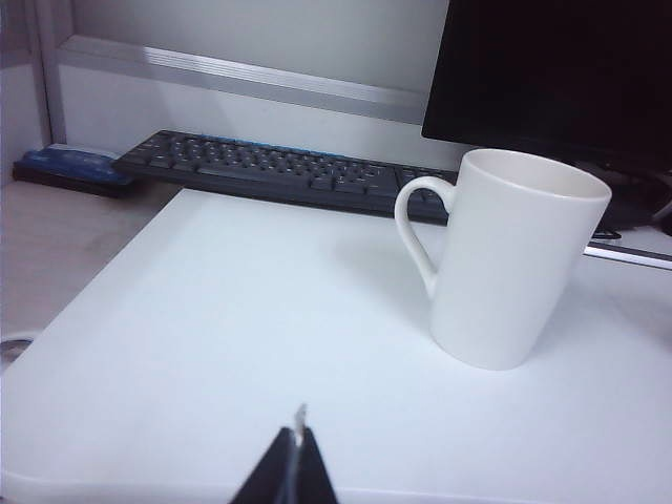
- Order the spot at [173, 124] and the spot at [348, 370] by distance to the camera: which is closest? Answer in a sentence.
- It's the spot at [348, 370].
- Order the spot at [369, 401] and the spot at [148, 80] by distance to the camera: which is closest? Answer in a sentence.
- It's the spot at [369, 401].
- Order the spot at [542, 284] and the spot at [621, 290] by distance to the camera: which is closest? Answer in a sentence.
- It's the spot at [542, 284].
